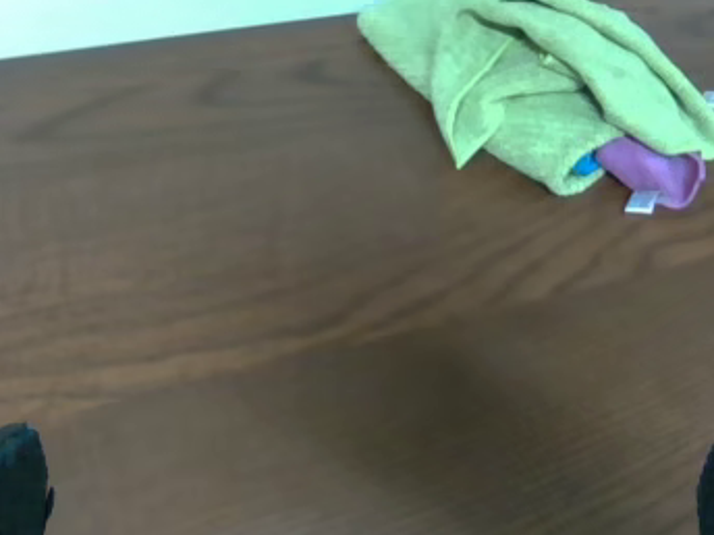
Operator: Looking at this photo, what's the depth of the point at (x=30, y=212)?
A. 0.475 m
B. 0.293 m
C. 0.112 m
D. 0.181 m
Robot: A
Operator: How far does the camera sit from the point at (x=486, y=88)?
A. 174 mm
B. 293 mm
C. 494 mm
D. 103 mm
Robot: C
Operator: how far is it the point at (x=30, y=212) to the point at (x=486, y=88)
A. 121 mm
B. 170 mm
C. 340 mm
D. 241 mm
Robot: C
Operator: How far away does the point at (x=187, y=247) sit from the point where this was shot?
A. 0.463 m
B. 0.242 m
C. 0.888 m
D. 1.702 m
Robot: A
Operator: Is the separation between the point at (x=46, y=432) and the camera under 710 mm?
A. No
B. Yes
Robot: B
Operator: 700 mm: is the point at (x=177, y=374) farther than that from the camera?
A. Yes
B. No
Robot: B
